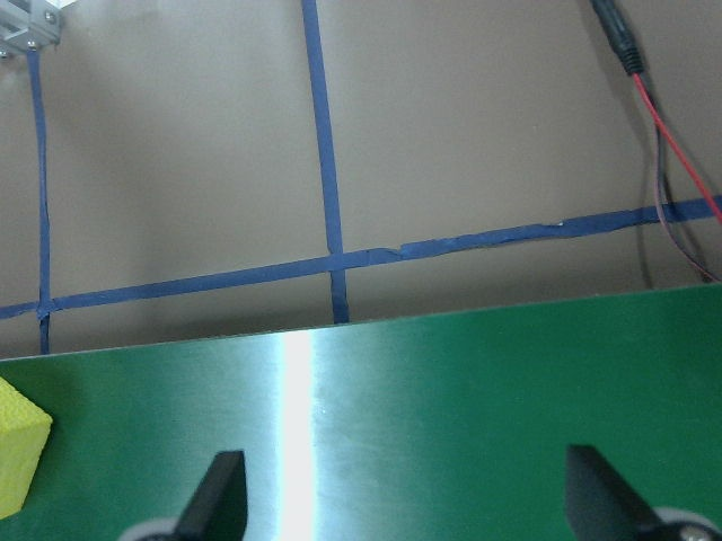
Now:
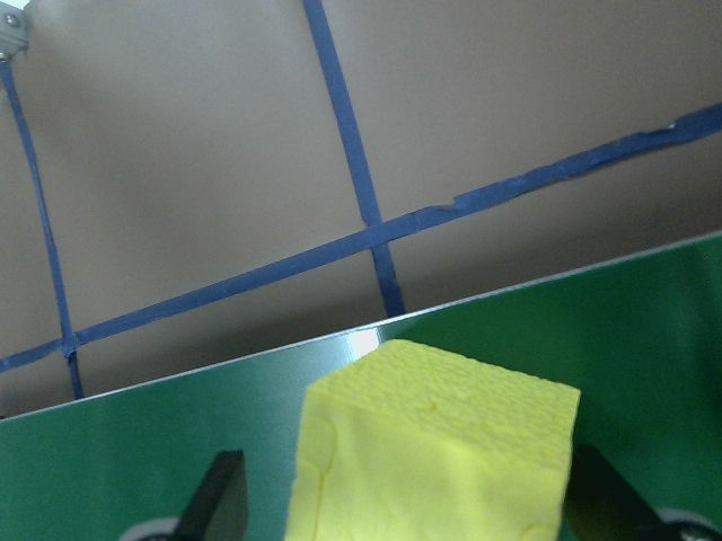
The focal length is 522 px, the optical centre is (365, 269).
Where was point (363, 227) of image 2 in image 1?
[327, 254]
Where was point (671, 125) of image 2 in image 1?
[560, 223]
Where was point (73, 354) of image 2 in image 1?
[47, 317]
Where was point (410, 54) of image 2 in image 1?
[386, 129]
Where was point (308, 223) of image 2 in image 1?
[282, 243]
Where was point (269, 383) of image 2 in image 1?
[236, 361]
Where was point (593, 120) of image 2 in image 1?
[509, 208]
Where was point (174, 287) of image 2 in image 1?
[155, 275]
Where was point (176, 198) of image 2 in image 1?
[172, 201]
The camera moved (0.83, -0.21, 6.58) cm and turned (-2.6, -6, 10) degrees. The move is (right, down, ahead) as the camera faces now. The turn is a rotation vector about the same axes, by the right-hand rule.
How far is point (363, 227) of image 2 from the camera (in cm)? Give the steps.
Match in image 1: (327, 254)
Lens distortion: small
Corrected for the turn = (327, 254) rotated by (2.6, 6, -10) degrees = (377, 232)
Shift in x = 377 - 363 = 14 px
Pixels from centre = 377 - 365 = 12 px
Depth = (focal length * move right - pixels from centre * move ahead) / shift = (522 * 0.83 - 12 * 6.58) / 14 = (433.26 - 78.96) / 14 = 354.3 / 14 = 25.3 cm
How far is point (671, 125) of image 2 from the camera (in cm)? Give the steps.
Match in image 1: (560, 223)
Lens distortion: small
Corrected for the turn = (560, 223) rotated by (2.6, 6, -10) degrees = (612, 157)
Shift in x = 612 - 671 = -59 px
Pixels from centre = 612 - 365 = 247 px
Depth = (focal length * move right - pixels from centre * move ahead) / shift = (522 * 0.83 - 247 * 6.58) / (-59) = (433.26 - 1625.26) / (-59) = -1192 / (-59) = 20.2 cm
